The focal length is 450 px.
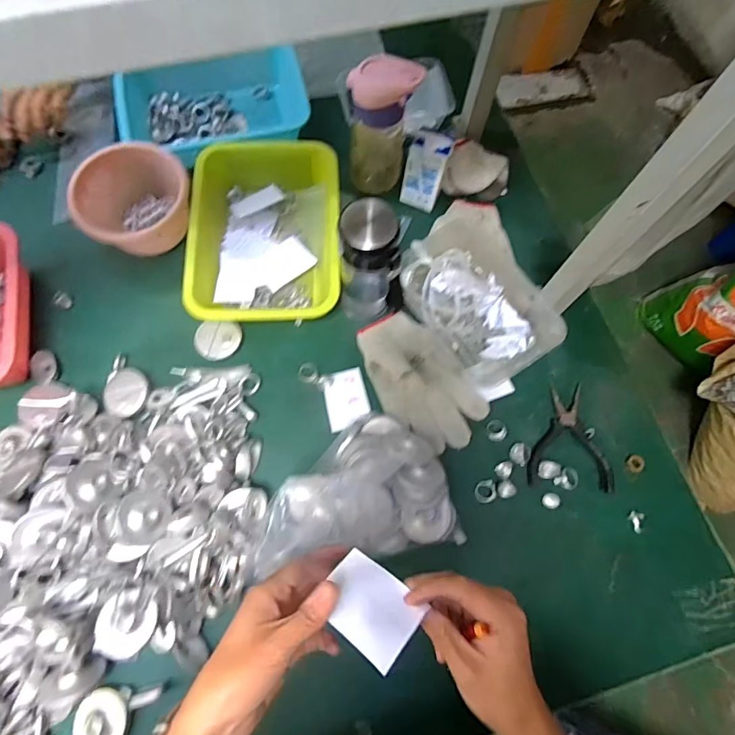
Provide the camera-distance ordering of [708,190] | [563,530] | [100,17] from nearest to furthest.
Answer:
[100,17]
[708,190]
[563,530]

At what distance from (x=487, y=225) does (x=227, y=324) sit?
0.41 m

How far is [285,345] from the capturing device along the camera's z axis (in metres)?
0.62

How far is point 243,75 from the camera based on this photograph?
73.2cm

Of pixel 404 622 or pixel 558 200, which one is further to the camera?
pixel 558 200

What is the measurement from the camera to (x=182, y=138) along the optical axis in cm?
70.2

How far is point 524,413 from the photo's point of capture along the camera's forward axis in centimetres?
60.8

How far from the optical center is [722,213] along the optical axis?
5.260 ft

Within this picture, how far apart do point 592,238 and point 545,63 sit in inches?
72.45

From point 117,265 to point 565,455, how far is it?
676 mm

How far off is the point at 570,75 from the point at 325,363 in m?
1.99

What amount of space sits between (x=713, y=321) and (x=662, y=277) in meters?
0.27

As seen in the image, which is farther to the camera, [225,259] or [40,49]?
[225,259]

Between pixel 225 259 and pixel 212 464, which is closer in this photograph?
pixel 212 464

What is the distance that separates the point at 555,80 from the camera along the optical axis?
187.8cm

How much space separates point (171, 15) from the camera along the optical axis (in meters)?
0.19

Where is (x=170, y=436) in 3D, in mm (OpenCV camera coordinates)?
(-226, 79, 515)

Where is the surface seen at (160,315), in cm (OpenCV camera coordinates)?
(-29.1, -7.3, 63.2)

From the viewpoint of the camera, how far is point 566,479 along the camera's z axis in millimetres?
561

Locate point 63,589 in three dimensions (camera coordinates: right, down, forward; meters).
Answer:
(-0.332, 0.242, 0.491)

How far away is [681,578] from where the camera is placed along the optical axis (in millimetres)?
532

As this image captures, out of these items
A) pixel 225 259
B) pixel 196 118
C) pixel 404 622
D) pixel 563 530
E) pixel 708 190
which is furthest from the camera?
pixel 196 118

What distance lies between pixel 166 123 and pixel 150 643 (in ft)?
2.38
